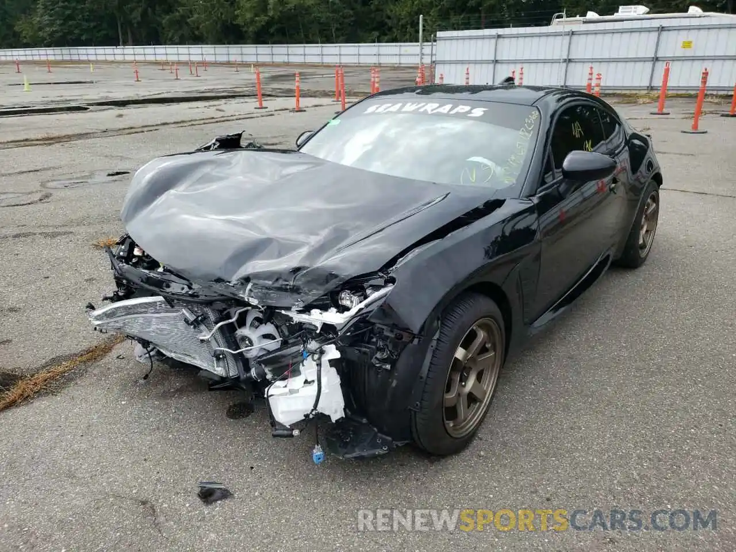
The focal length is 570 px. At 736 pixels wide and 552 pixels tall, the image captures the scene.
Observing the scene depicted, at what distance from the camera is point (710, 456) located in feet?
8.80

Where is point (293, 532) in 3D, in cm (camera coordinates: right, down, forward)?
(-29, 100, 224)

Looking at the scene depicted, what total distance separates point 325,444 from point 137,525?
86 cm

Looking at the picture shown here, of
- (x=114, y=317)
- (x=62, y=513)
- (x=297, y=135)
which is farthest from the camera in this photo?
(x=297, y=135)

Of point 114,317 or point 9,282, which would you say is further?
point 9,282

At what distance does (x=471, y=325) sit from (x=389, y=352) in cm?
45

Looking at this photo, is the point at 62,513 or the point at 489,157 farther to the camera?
the point at 489,157

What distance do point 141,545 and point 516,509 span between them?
1487 mm

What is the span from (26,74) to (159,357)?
41.7 metres

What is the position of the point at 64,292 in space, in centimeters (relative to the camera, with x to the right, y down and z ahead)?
(-230, 13, 437)

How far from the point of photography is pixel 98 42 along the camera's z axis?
7488 centimetres

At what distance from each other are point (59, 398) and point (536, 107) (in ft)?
10.6

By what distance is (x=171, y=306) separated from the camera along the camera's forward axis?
262 cm

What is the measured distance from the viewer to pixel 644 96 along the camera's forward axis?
65.2 feet

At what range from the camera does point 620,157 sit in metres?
4.30

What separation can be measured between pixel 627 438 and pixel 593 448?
208 mm

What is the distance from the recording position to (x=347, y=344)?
7.47 feet

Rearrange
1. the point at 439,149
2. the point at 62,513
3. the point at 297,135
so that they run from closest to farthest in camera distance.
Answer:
1. the point at 62,513
2. the point at 439,149
3. the point at 297,135

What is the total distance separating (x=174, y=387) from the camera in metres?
3.19

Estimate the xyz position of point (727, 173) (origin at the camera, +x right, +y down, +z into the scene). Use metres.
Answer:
(5.32, -1.51, 8.51)

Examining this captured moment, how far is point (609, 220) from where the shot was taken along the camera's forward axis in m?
4.04

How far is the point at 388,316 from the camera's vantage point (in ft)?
7.22

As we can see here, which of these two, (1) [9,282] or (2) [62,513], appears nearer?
(2) [62,513]
